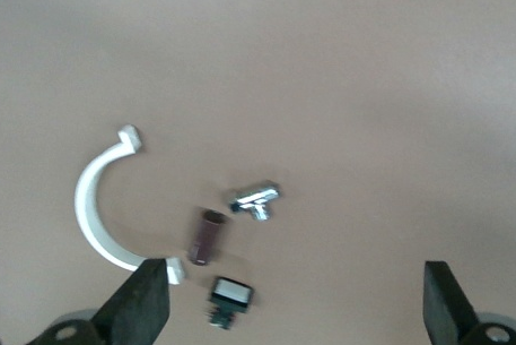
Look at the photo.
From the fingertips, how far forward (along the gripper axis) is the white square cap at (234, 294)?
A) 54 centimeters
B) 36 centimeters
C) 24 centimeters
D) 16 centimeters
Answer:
B) 36 centimeters
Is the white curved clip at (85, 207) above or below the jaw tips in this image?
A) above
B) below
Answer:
A) above
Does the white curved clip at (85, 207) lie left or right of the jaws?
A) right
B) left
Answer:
B) left
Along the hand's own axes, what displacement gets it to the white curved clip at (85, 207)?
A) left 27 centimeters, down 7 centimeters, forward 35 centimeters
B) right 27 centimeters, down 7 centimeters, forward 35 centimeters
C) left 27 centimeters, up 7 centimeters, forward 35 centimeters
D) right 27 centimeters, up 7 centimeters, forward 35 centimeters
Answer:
A) left 27 centimeters, down 7 centimeters, forward 35 centimeters
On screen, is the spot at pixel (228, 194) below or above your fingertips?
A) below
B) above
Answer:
B) above
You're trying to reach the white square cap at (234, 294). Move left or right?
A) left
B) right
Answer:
A) left
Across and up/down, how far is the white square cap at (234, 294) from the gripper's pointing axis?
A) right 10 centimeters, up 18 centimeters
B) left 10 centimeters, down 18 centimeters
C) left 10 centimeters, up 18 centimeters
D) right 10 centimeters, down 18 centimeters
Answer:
B) left 10 centimeters, down 18 centimeters
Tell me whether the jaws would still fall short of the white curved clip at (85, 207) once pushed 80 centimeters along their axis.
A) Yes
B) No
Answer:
B) No
